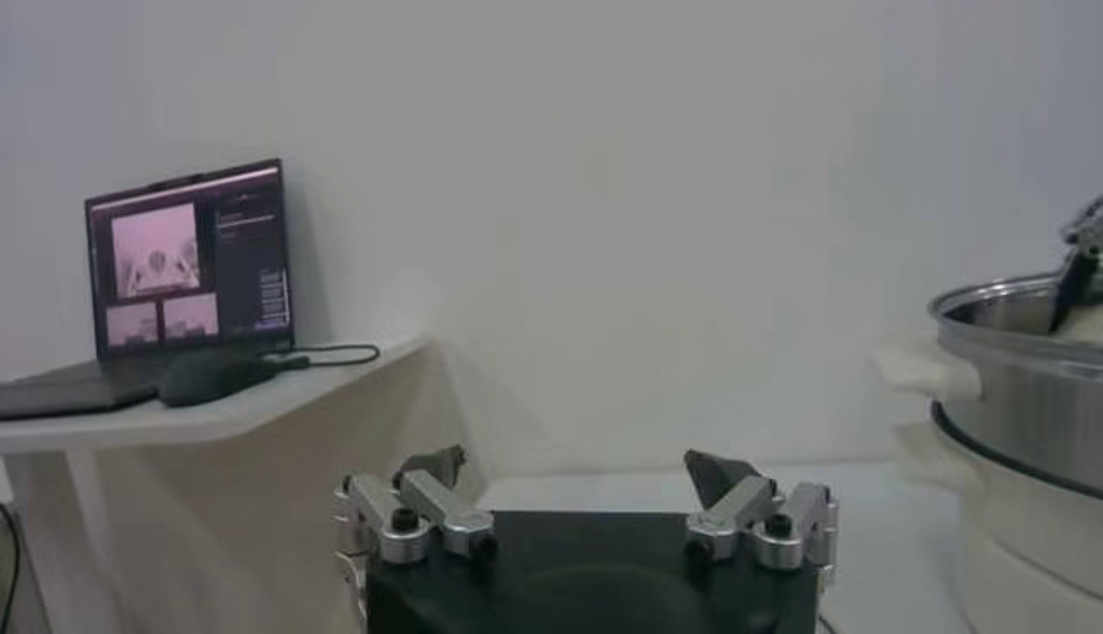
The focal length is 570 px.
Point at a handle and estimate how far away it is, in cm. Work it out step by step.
Pixel: (921, 369)
Endpoints: (874, 353), (979, 381)
Size in the image = sqrt((979 - 874)^2 + (381 - 353)^2) = 109 px
Real size: about 6.4 cm
Distance from the camera = focal length * real size / size in the image = 570 * 6.4 / 109 = 33.5 cm
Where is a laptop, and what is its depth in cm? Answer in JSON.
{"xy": [185, 235], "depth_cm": 81.2}
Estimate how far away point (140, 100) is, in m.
0.840
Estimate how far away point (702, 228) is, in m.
0.664
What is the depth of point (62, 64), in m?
0.866
